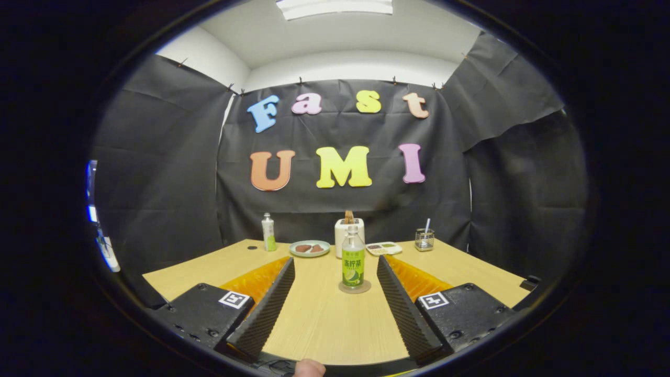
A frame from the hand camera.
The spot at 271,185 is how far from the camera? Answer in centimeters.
Approx. 102.3 centimetres
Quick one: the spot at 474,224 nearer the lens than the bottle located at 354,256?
No
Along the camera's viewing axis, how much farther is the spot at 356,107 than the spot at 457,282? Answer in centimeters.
Approx. 74.3 centimetres
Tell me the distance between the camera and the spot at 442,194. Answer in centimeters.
Approx. 98.1 centimetres
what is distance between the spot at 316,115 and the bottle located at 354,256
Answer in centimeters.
Approx. 106.1 centimetres
